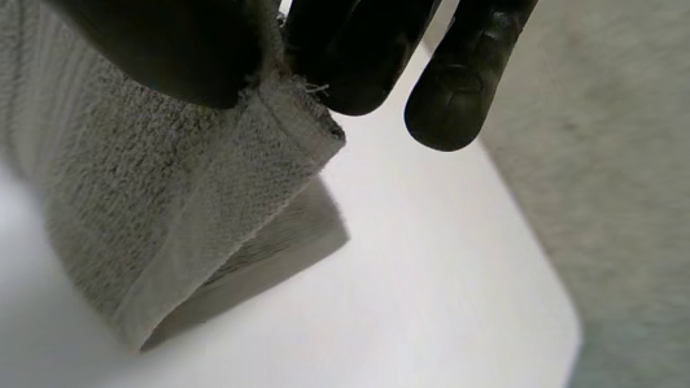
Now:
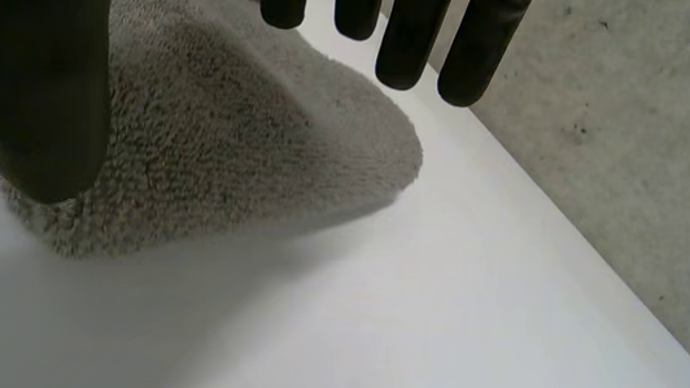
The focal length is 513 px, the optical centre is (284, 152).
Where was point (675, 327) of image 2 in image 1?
[504, 172]
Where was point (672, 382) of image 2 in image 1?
[470, 199]
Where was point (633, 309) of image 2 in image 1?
[470, 152]
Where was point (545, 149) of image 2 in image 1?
[437, 19]
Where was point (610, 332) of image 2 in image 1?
[427, 156]
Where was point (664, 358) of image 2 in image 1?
[476, 186]
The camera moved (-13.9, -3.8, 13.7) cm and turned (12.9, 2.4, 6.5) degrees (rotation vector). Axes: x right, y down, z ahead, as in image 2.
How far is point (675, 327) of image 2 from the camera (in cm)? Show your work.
Match in image 1: (504, 172)
Lens distortion: small
Corrected for the turn = (504, 172) rotated by (-12.9, -2.4, -6.5) degrees = (492, 264)
Parallax in x = 492 - 675 = -183 px
Pixels from centre = 492 - 284 = 208 px
Depth = (focal length * move right - pixels from centre * move ahead) / parallax = (513 * (-13.9) - 208 * 13.7) / (-183) = (-7130.7 - 2849.6) / (-183) = -9980.3 / (-183) = 54.5 cm
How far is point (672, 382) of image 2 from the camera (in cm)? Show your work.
Match in image 1: (470, 199)
Lens distortion: small
Corrected for the turn = (470, 199) rotated by (-12.9, -2.4, -6.5) degrees = (464, 297)
Parallax in x = 464 - 672 = -208 px
Pixels from centre = 464 - 284 = 180 px
Depth = (focal length * move right - pixels from centre * move ahead) / parallax = (513 * (-13.9) - 180 * 13.7) / (-208) = (-7130.7 - 2466) / (-208) = -9596.7 / (-208) = 46.1 cm
